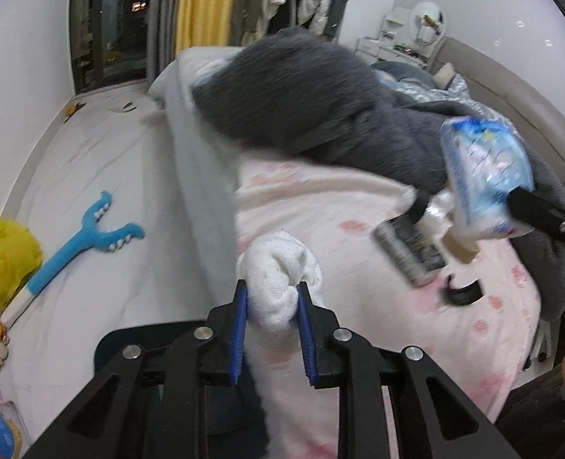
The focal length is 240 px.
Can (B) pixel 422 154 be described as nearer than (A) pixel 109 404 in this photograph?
No

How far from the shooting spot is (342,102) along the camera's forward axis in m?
0.235

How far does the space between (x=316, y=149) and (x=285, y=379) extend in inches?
9.69

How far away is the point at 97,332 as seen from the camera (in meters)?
0.455

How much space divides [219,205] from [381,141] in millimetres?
227

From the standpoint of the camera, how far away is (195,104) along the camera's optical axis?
0.287 meters

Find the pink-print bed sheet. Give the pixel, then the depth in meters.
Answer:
(352, 202), 0.259 meters

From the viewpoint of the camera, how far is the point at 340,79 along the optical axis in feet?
0.721

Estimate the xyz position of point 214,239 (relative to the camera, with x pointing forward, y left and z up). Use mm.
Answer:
(308, 89, -14)

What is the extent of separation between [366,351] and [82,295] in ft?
2.486

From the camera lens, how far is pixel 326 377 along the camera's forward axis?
0.062 meters

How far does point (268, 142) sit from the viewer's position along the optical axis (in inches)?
11.19

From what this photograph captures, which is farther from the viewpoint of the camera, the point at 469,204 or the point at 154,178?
the point at 154,178

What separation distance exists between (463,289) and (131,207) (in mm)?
918

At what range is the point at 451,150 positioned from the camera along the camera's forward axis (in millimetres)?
113

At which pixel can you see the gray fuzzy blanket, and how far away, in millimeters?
(312,92), 219 millimeters

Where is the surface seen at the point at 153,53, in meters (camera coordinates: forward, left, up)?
(1.172, 0.885, 1.233)

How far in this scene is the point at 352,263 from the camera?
20.6 centimetres

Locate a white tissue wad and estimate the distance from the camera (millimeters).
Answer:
(279,276), 117 millimeters

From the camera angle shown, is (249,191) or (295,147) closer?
(249,191)

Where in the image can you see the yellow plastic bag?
[2, 257]
